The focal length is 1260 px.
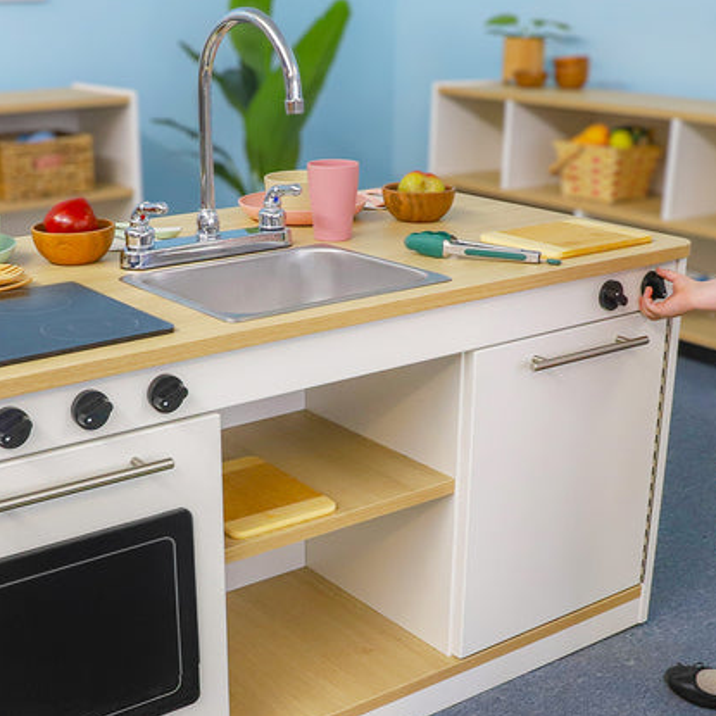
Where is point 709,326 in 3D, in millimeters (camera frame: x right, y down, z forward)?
(1153, -100, 4141)

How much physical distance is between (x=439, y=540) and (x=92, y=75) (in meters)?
2.96

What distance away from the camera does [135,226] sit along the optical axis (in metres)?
1.95

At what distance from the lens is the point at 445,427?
2040 millimetres

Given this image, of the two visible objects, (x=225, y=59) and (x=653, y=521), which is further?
(x=225, y=59)

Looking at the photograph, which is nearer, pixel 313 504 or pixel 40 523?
pixel 40 523

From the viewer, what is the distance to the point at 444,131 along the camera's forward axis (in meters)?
4.66

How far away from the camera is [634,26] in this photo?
436 centimetres

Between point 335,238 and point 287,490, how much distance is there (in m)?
0.44

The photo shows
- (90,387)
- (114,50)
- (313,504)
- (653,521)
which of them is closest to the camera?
(90,387)

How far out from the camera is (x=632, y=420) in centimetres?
223

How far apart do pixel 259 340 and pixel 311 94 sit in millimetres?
2951

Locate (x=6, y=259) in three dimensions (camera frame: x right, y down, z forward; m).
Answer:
(-0.54, -0.15, 1.94)

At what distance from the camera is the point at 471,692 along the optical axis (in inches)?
86.4

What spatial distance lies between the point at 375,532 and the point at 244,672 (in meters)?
0.34

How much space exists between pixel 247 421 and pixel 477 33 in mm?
3022

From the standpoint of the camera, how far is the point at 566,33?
4573mm

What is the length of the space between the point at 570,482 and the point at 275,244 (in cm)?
65

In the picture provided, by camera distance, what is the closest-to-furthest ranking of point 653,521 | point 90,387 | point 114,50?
point 90,387 < point 653,521 < point 114,50

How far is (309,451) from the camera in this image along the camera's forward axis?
7.18 ft

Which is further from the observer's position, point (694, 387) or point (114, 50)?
point (114, 50)

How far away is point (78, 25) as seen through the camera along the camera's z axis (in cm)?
445

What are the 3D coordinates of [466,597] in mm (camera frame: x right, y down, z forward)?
(184, 405, 2104)
